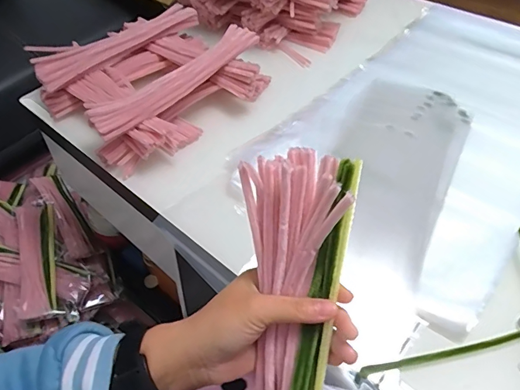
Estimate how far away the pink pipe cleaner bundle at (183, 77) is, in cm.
61.4
